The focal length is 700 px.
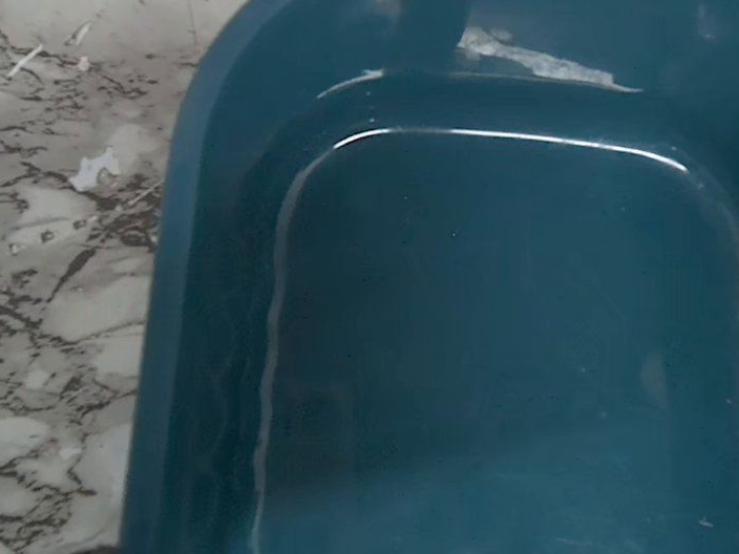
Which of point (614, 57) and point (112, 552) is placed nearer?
point (112, 552)

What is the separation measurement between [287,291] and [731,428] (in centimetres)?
12.4

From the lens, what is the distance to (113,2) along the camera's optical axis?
201 mm

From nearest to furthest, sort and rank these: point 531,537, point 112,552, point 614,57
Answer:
point 112,552 → point 614,57 → point 531,537

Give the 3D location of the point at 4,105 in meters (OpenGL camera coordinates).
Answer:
(-0.095, 0.044, -0.194)

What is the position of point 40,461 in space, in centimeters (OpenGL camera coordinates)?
(-7.6, -3.9, -18.2)

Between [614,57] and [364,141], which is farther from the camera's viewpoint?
[364,141]

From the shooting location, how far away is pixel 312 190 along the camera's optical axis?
0.624ft

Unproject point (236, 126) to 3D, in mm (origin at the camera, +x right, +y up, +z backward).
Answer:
(-26, 29, -145)

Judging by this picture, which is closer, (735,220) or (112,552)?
(112,552)

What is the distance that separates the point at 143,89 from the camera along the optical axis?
198 millimetres

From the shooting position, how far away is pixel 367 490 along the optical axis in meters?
0.182

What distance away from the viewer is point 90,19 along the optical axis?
0.199 meters

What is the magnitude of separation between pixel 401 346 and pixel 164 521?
7.9 centimetres

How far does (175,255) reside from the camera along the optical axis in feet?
0.403

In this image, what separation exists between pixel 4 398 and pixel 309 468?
7.4 cm

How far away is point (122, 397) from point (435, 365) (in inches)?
3.06

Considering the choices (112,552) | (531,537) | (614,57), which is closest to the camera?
(112,552)

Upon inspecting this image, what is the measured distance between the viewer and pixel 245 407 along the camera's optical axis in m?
0.180

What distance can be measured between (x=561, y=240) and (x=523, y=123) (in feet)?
0.107

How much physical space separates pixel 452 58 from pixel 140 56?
9.0cm

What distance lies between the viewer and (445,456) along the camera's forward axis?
18.4cm

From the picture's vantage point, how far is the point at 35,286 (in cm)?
18.7
